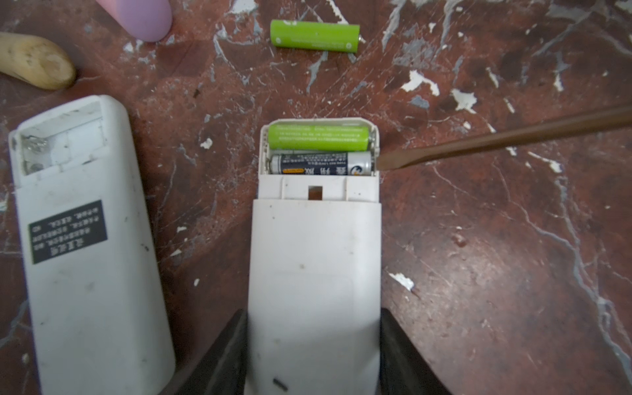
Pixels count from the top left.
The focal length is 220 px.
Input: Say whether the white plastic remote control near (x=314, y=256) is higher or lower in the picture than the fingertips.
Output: In the picture, the white plastic remote control near (x=314, y=256) appears higher than the fingertips.
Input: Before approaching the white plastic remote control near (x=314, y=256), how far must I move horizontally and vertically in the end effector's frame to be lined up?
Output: It's 1 mm to the right and 30 mm up in the gripper's frame.
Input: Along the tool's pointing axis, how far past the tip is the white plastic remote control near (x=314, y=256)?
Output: 5 mm more.
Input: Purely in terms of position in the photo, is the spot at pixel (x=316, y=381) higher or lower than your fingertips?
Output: In the photo, the spot at pixel (x=316, y=381) appears lower than the fingertips.
